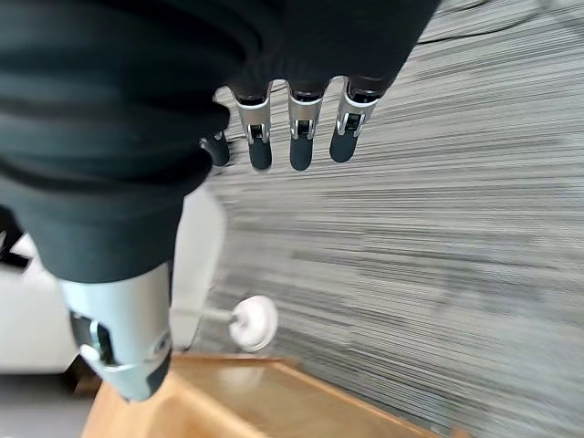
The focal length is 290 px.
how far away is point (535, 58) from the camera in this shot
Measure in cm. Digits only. 63.2
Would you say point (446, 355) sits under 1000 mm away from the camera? Yes.
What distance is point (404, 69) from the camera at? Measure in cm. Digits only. 81.2
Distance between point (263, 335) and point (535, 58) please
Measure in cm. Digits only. 90.8
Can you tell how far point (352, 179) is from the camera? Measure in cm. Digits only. 78.6
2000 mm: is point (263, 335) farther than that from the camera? No.
